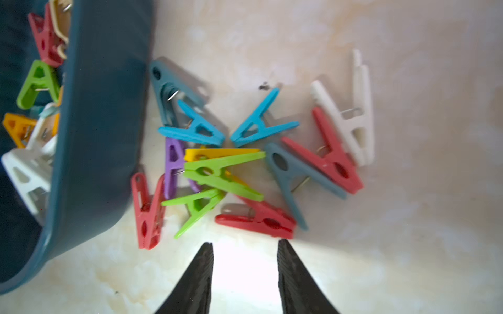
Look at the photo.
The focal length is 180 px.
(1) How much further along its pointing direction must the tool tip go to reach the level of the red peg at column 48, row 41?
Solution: 12.7 cm
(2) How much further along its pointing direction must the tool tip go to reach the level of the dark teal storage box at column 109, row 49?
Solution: 5.9 cm
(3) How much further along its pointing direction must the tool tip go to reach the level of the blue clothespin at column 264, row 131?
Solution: 5.6 cm
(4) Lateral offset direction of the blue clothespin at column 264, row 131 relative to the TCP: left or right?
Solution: Right
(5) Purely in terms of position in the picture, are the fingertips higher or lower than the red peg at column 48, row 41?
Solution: Lower
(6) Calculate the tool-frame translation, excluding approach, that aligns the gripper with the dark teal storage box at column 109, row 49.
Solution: Left by 8.5 cm; up by 9.3 cm
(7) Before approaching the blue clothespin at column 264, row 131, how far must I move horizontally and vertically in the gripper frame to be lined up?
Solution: Right by 1.1 cm; up by 4.5 cm
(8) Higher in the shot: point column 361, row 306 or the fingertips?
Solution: The fingertips
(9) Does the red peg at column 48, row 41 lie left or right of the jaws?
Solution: Left
